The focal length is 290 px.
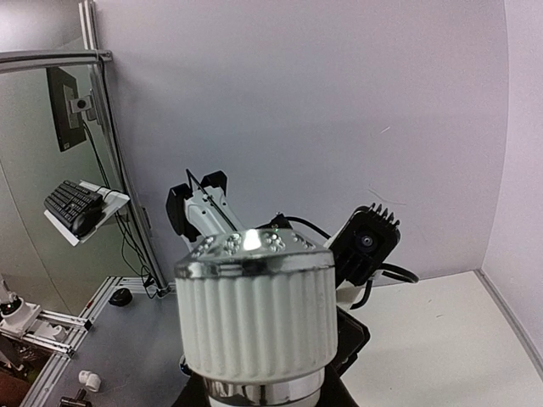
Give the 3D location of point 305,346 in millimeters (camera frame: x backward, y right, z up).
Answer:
(-60, 9, -32)

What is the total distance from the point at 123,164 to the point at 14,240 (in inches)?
58.90

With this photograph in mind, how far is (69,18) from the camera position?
83.3 cm

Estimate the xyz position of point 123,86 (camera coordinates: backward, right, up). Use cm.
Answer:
(-65.2, -36.5, 30.3)

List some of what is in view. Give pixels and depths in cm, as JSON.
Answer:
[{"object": "ribbed round knob", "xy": [259, 315], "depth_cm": 5.9}]

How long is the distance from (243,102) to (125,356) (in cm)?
72.9

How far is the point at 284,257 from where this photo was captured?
6.2 cm

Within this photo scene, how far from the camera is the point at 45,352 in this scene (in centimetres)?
66.7

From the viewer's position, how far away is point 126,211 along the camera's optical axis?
0.81m

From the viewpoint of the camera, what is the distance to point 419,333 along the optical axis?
24.14 inches

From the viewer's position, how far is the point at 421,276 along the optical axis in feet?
2.64

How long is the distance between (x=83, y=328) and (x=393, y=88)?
43.77 inches

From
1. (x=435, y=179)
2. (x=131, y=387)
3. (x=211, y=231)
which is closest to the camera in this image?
(x=211, y=231)

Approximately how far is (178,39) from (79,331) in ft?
2.95

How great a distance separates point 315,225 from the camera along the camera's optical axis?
0.77 meters

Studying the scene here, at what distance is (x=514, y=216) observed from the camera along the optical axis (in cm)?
60.4

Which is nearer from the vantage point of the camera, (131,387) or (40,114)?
(131,387)

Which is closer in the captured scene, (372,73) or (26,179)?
(372,73)
